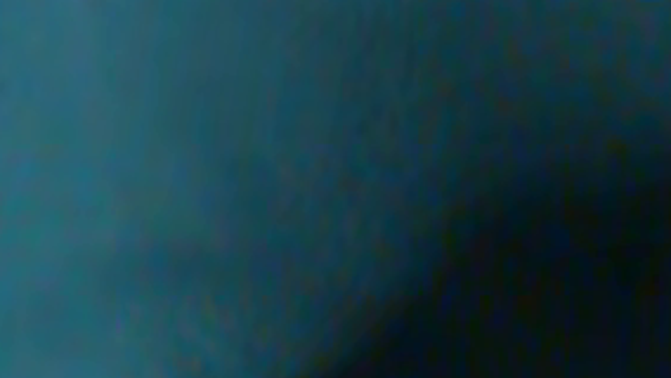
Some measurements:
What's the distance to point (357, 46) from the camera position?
Roughly 10.2 centimetres.

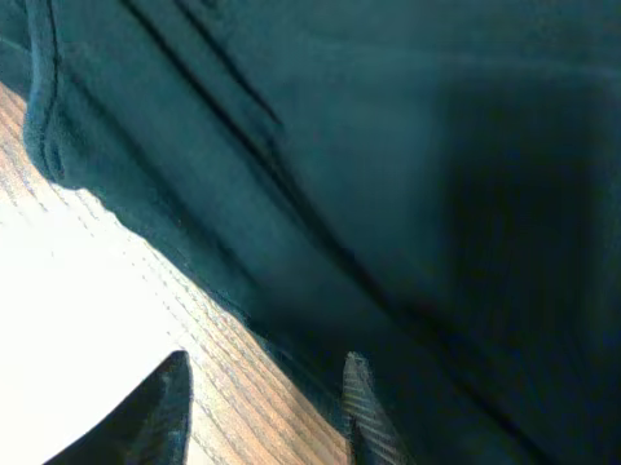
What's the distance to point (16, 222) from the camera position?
Roughly 14.4 centimetres.

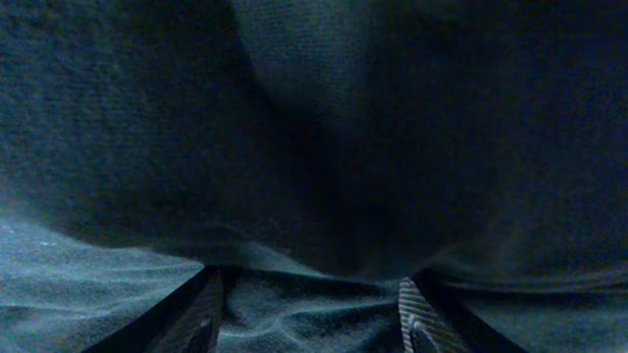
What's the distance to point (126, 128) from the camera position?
Roughly 6.4 centimetres.

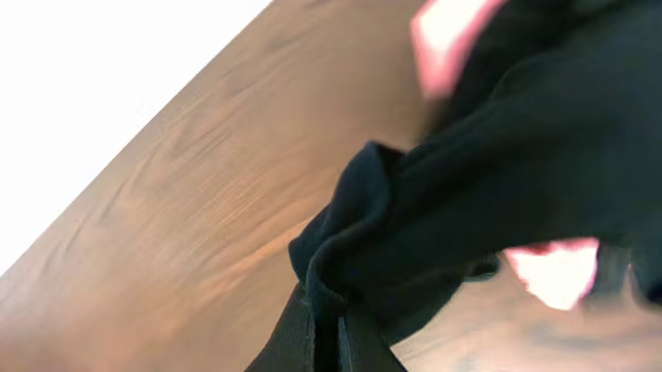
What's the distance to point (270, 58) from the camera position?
Roughly 48.1 centimetres.

